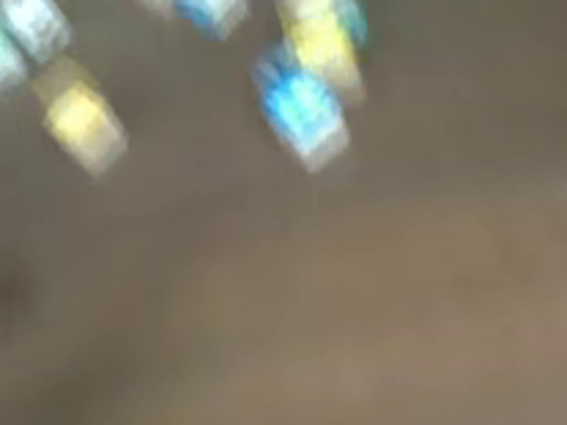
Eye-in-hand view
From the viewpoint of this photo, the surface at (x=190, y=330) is 0.473 meters away.
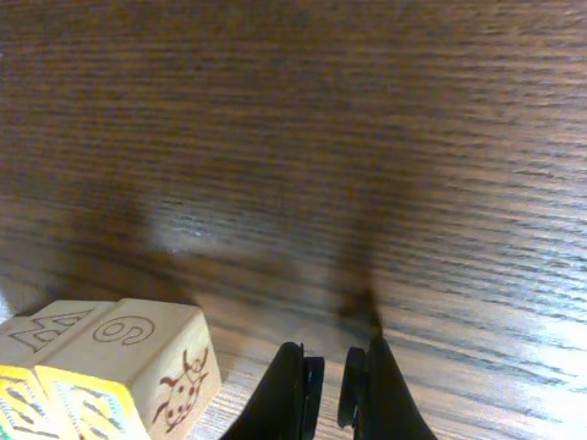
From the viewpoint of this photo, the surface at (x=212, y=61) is 0.084 meters away.
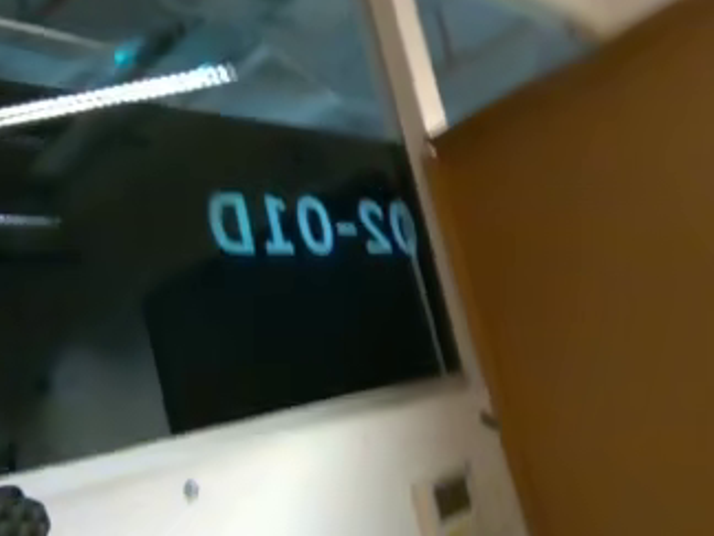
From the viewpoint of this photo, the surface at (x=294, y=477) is 0.880 meters away.
